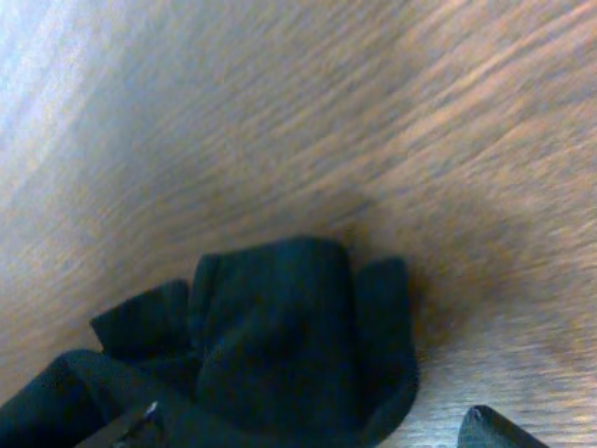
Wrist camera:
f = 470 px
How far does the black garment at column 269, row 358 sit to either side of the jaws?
left: 0.5 inches
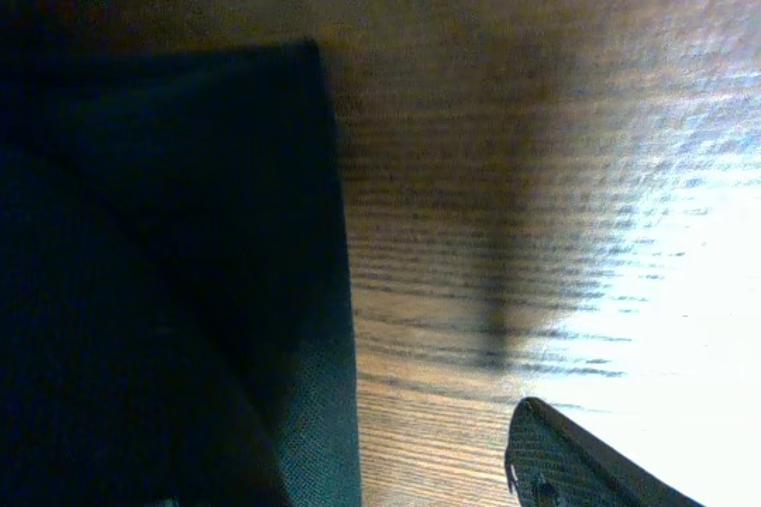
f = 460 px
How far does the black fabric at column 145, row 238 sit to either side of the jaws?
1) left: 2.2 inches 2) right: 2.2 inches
1)
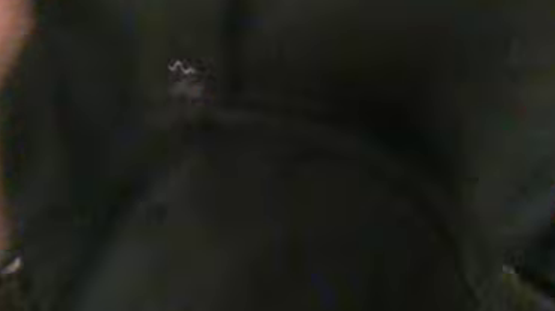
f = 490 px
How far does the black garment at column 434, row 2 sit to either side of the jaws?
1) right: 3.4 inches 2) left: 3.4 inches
1)
